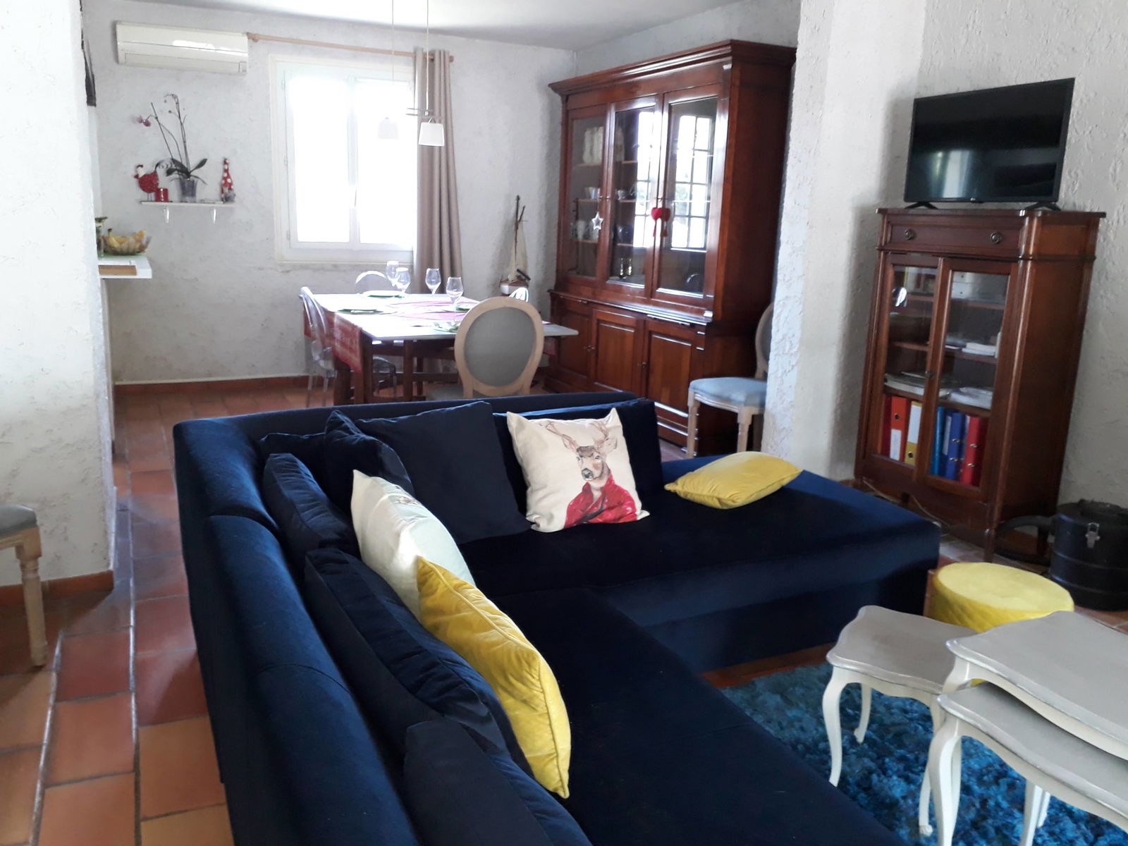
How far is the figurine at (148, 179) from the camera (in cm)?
578.7
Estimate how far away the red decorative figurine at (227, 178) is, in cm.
587.1
